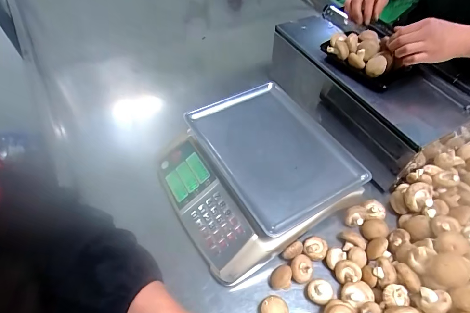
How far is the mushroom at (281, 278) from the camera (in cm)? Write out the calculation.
Edge pixels: (280, 265), (280, 289)
Actual span: about 4.5 cm
Span in the image = 289 - 265 = 24 px
Focal length: about 290 px
Distance = focal length * actual span / span in the image = 290 * 4.5 / 24 = 54.4 cm
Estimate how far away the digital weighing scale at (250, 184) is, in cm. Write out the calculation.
Edge pixels: (182, 227), (323, 127)
Actual span: about 35.6 cm
Span in the image = sqrt((323 - 182)^2 + (227 - 127)^2) = 173 px
Distance = focal length * actual span / span in the image = 290 * 35.6 / 173 = 59.7 cm
